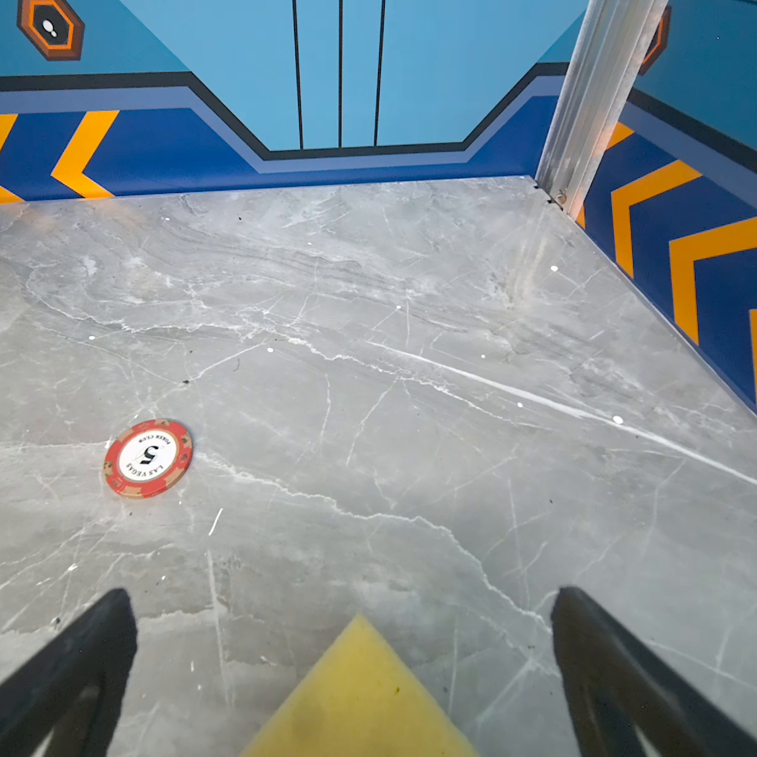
Can you tell me how I should move the hand, sideways, vertically and forward or back, to get to the pale tan sponge located at (361, 695) (cm)?
Right by 0.7 cm; down by 5.3 cm; forward by 1.1 cm
Report the depth value at the red poker chip located at (149, 458). Answer in cm.
Roughly 20.2 cm
What side-to-side motion aligns the claw with the red poker chip located at (149, 458) (cm)?
Left by 9.0 cm
